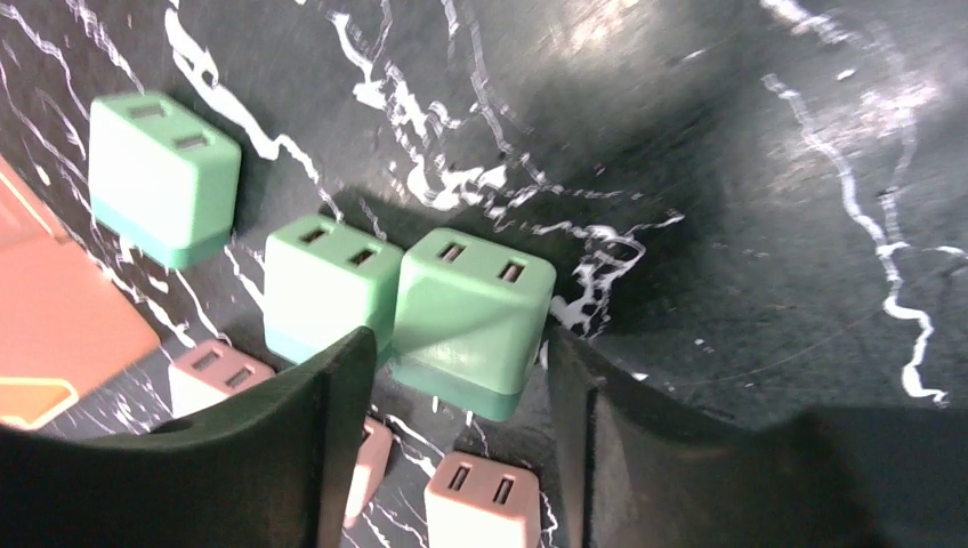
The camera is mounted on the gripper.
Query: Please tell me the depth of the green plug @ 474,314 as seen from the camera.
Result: 0.132 m
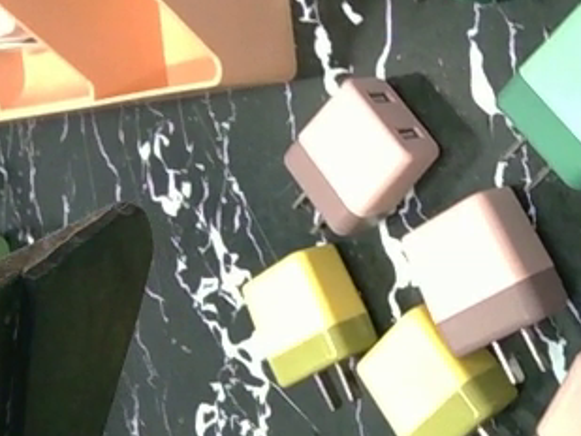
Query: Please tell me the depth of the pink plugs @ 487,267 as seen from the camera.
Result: 0.265 m
